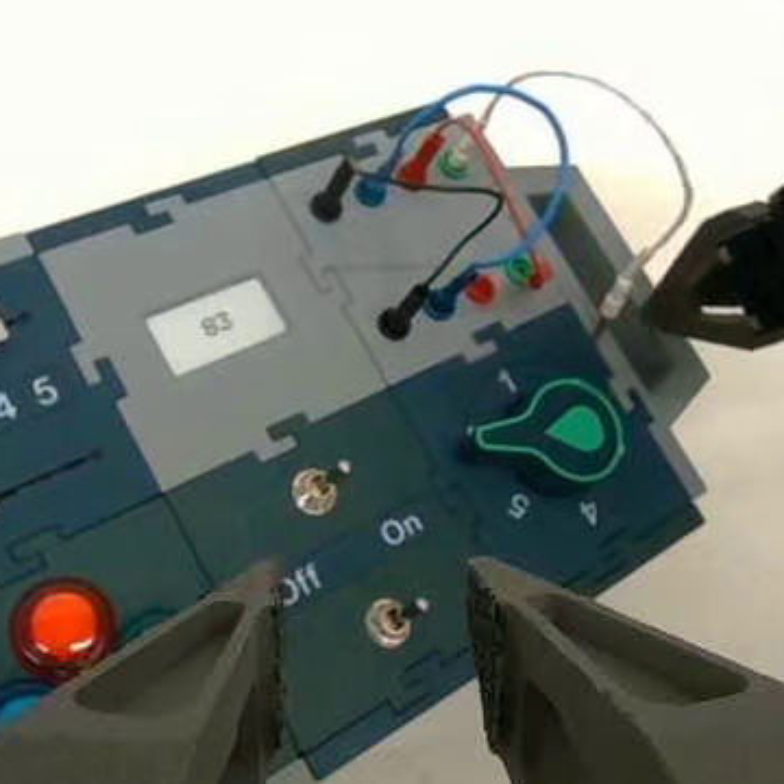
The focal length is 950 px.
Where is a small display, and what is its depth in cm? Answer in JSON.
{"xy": [212, 327], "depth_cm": 35.6}
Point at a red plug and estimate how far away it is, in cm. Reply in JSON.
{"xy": [410, 175], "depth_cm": 40.0}
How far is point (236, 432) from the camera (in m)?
0.344
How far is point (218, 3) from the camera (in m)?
0.514
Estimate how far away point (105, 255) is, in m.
0.351
